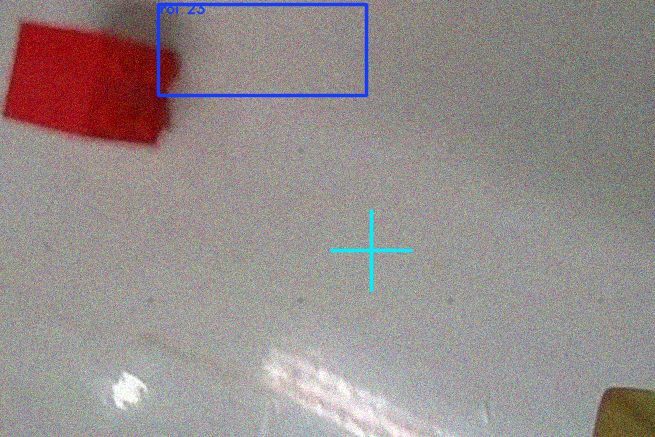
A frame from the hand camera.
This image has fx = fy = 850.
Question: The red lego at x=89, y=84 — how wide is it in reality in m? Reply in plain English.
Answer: 0.031 m or so.

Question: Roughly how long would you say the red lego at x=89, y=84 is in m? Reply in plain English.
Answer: close to 0.049 m

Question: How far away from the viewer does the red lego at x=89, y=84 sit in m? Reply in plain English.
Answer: Around 0.243 m.

